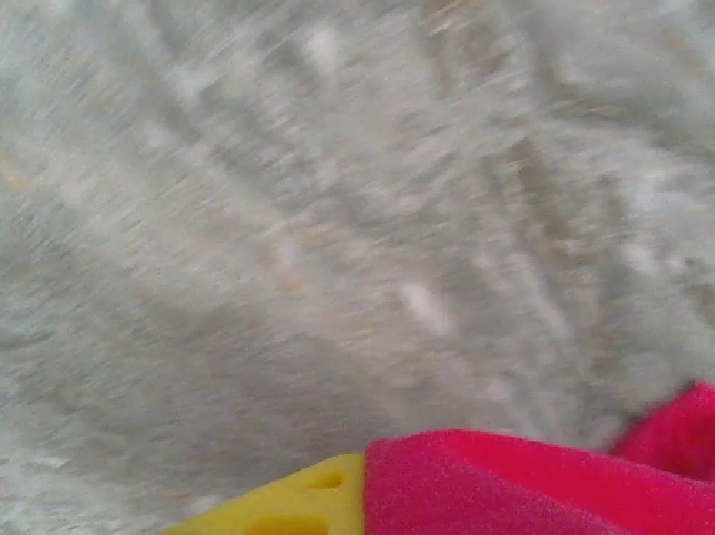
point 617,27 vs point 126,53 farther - point 617,27
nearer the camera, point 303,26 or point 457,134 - point 303,26
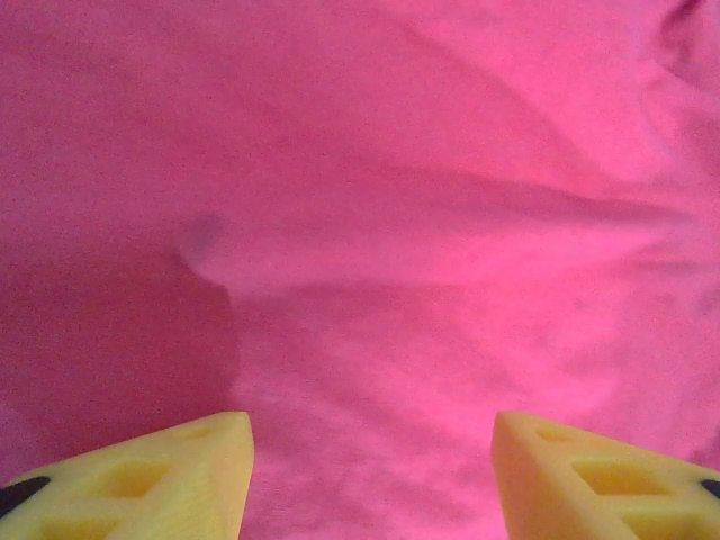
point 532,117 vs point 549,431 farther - point 532,117
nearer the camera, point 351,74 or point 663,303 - point 351,74
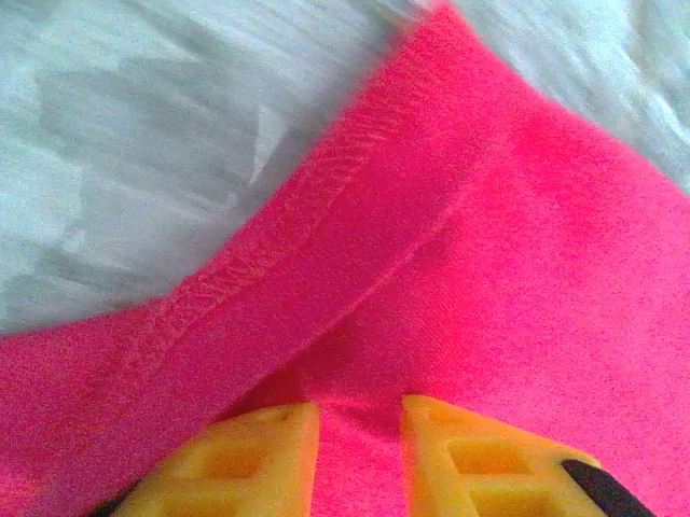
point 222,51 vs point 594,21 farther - point 594,21
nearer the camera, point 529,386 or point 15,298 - point 15,298
